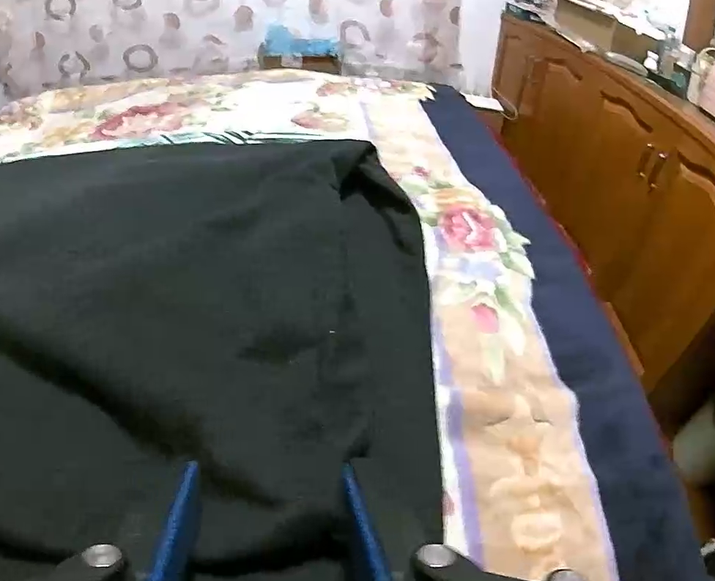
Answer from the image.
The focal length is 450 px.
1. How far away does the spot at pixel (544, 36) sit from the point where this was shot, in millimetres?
1433 mm
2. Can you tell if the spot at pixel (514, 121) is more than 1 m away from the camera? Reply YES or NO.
YES
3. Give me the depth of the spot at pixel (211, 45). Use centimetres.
171.9 cm
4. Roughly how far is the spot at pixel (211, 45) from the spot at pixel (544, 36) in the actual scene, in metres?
1.338 m
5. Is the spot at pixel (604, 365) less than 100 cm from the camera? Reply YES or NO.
YES
